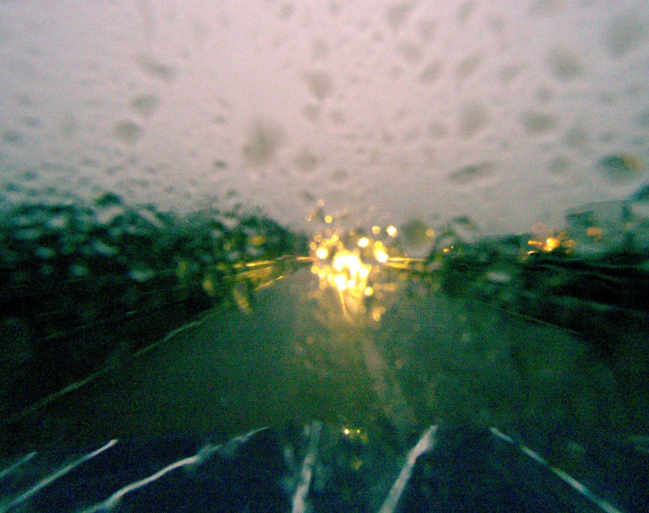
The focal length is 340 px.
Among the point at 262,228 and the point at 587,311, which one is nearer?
the point at 587,311

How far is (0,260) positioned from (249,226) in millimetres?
68410

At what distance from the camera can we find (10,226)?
2825 inches

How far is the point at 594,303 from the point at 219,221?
26.5m

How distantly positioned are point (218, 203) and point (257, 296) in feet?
67.1

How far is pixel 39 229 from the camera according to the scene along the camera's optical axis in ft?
254

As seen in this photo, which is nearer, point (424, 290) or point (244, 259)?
point (424, 290)

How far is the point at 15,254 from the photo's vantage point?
71469 mm

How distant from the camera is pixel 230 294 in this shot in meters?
14.4

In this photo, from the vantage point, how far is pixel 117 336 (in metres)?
7.02

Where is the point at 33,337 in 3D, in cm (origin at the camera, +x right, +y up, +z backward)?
(-385, -106, -446)

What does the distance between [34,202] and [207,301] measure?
85853 mm

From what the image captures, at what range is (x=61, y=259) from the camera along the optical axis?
78.4 meters

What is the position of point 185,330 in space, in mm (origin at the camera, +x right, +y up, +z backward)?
(-3271, -1714, -7946)

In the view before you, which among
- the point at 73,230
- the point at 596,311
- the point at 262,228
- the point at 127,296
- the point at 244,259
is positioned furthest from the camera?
the point at 73,230

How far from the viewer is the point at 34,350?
14.5 ft

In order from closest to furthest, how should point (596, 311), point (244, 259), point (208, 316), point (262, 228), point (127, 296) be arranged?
point (596, 311), point (127, 296), point (208, 316), point (244, 259), point (262, 228)

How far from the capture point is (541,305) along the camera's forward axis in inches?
366

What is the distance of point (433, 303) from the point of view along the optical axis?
423 inches

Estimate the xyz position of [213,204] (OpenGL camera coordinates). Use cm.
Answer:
(-1034, 476, -3141)

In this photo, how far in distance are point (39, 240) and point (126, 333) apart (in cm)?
8741

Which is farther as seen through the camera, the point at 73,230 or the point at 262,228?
the point at 73,230

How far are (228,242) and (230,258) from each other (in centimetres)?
201
